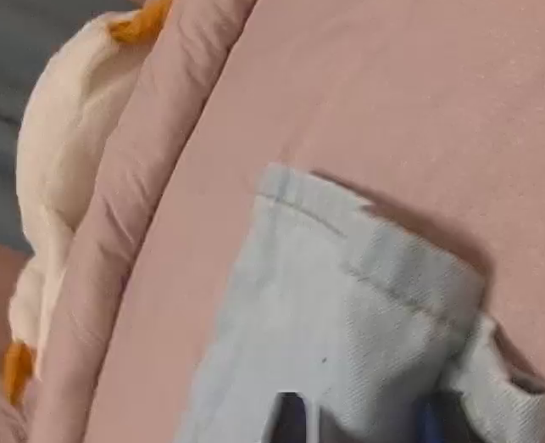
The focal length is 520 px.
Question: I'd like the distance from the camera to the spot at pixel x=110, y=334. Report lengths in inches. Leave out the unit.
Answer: 23.7

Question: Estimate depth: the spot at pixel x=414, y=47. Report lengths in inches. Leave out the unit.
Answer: 6.4

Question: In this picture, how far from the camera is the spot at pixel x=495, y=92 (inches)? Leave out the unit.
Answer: 4.6

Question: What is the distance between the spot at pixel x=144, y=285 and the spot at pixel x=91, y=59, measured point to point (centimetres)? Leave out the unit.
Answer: 39.3

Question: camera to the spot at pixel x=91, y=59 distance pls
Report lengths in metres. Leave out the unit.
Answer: 0.681

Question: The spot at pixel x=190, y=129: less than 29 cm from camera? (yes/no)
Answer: No

